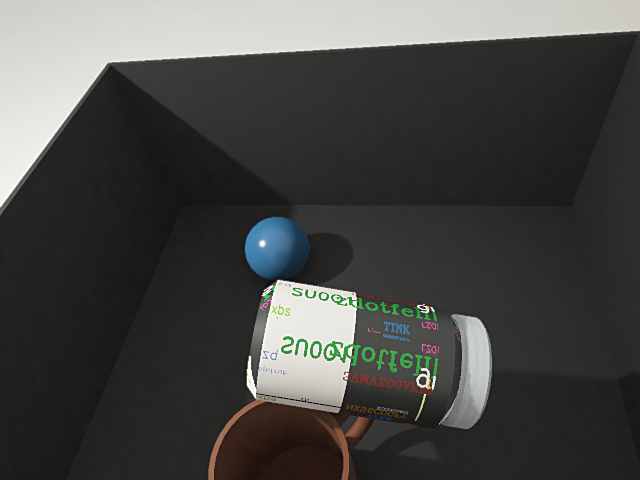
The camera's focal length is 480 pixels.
The depth of the ball @ <277, 248> is 15.6 inches.
Between the ball @ <277, 248> and the mug @ <286, 444>, the distance is 5.9 inches.
Comparing how far the mug @ <286, 444> and the jar @ <369, 357> are from the camera, the nearer is the jar.
Judging by eye, the spot at <245, 226> is 19.2 inches from the camera.
Seen from the camera, the spot at <145, 241> lies at a depth of 17.7 inches.
The distance from the camera to the spot at <54, 65> comes out to 30.7 inches.
